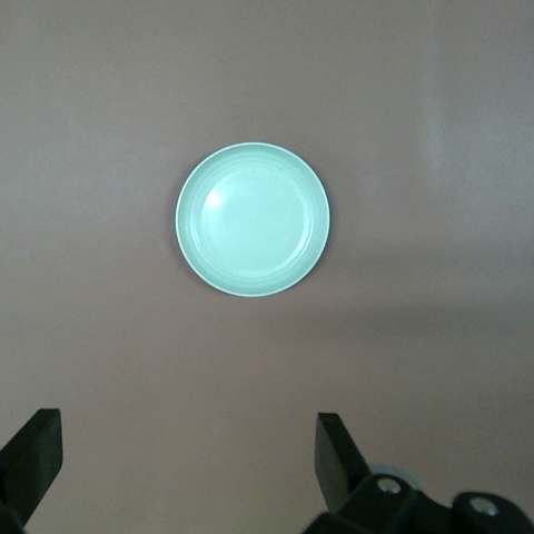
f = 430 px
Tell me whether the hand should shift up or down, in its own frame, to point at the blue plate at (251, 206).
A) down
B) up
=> B) up
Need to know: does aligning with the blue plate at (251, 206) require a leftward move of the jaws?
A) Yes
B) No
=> B) No
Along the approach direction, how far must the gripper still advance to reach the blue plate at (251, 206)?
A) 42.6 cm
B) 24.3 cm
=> A) 42.6 cm
